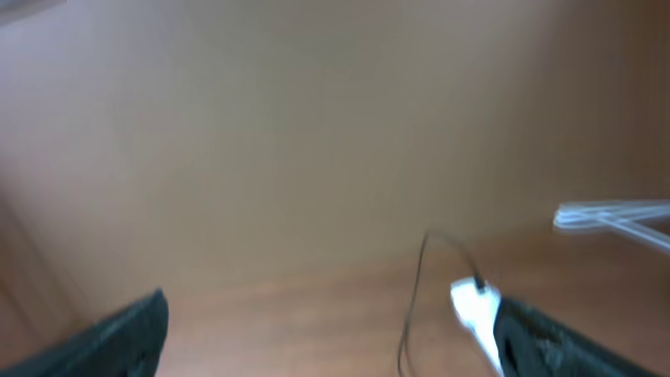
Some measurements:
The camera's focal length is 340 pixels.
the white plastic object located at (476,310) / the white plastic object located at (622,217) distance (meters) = 0.43
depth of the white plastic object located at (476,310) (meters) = 0.52
